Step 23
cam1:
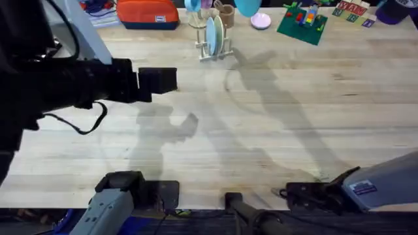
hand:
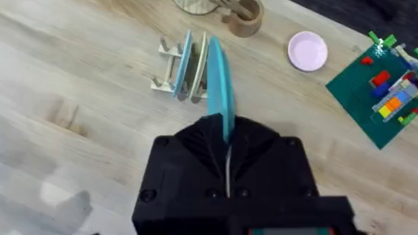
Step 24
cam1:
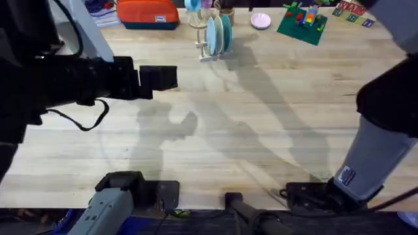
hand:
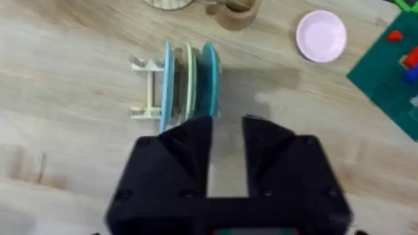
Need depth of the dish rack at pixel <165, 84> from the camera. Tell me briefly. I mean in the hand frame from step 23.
The dish rack at pixel <165, 84> sits 18.6 inches from the camera.
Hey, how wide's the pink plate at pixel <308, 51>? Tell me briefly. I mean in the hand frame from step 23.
The physical width of the pink plate at pixel <308, 51> comes out to 3.0 inches.
